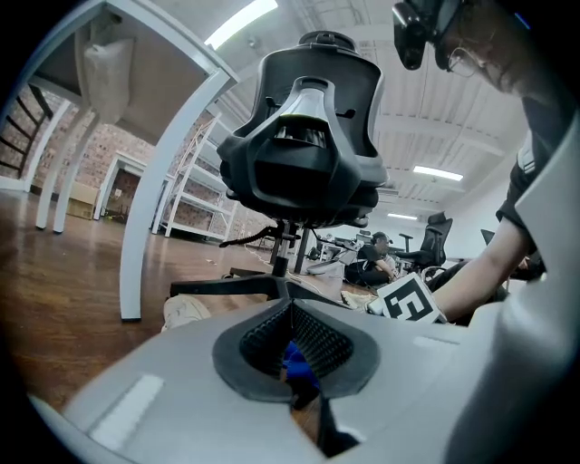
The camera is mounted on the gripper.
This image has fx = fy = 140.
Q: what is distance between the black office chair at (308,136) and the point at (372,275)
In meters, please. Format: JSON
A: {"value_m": 1.65}
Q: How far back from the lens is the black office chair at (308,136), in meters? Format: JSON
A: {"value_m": 0.34}
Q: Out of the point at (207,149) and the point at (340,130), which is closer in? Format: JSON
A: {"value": "point at (340,130)"}
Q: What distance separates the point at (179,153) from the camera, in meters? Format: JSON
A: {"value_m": 1.78}
